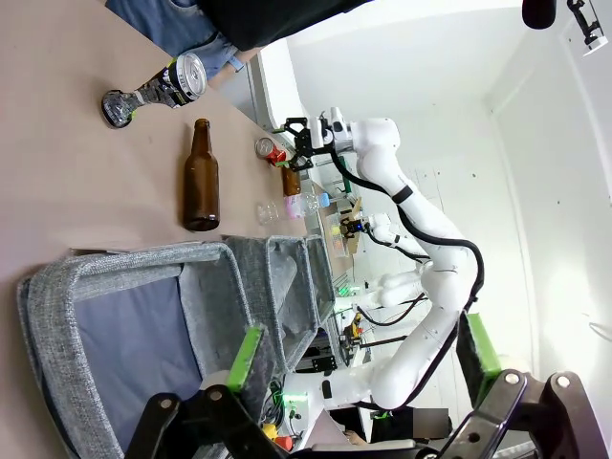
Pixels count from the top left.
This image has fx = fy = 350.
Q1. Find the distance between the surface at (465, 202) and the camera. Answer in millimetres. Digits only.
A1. 3154

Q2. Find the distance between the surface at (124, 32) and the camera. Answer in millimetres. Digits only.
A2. 400

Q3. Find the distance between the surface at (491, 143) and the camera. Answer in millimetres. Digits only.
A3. 3079

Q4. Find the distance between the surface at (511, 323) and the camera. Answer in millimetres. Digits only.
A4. 2990

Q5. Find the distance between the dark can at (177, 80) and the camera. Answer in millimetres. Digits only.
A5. 326

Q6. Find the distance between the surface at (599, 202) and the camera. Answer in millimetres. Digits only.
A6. 1709

